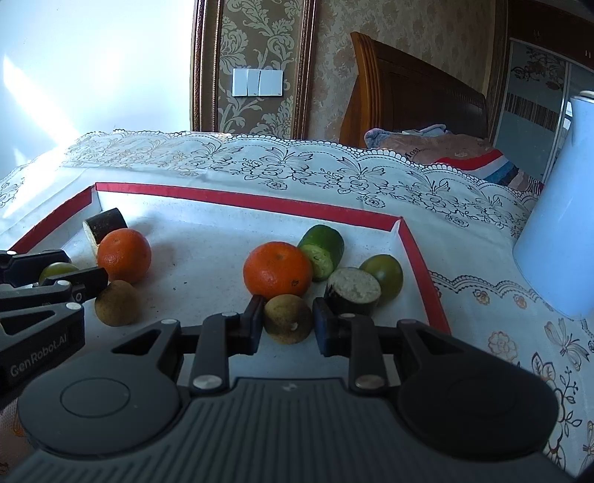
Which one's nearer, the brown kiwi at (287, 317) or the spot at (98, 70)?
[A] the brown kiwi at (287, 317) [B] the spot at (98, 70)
A
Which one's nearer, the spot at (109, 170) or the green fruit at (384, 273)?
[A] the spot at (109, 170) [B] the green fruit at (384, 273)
B
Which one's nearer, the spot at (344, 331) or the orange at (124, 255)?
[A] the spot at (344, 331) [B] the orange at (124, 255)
A
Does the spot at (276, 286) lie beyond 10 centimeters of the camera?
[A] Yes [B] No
A
